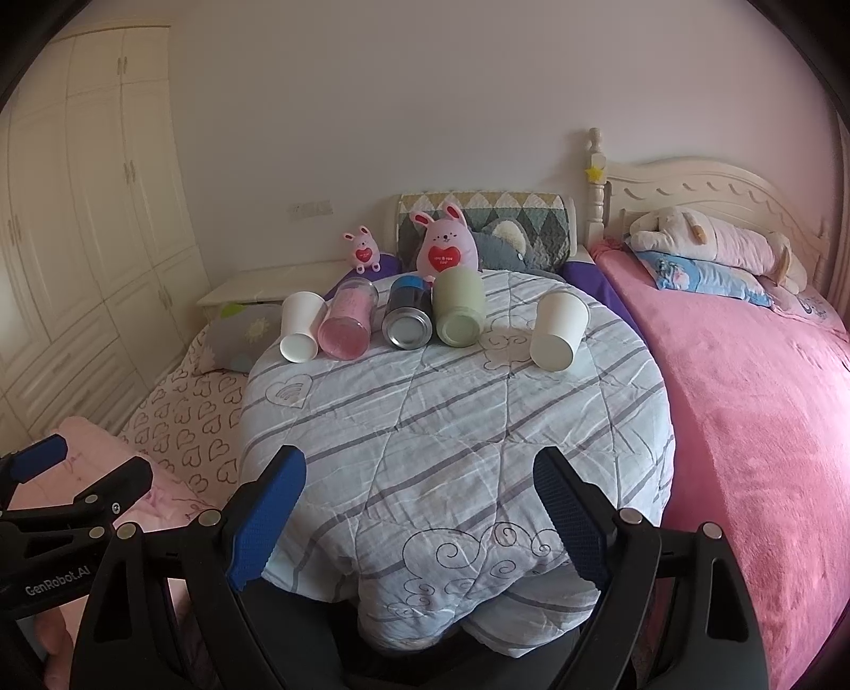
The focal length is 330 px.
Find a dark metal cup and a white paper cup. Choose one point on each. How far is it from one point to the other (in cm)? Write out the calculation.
Dark metal cup: pixel (408, 316), depth ≈ 39.4 cm
White paper cup: pixel (299, 327), depth ≈ 39.7 cm
Offset in the image plane ≈ 14.0 cm
Depth offset = 39.7 − 39.4 = 0.3 cm
Distance = √(offset in the image plane² + depth offset²) = √(14.0² + 0.3²) = 14.0 cm
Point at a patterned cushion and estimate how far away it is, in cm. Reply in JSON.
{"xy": [532, 223], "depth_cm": 106.1}
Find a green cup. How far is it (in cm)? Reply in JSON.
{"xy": [460, 308], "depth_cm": 38.5}
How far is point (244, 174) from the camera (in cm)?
133.9
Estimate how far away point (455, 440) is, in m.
0.29
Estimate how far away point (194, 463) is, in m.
0.80
